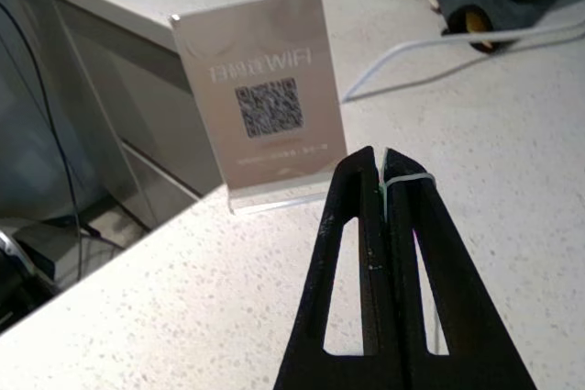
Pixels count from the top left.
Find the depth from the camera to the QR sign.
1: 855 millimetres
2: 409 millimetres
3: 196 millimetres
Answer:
2
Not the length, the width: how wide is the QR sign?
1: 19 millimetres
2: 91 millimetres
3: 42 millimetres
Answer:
3
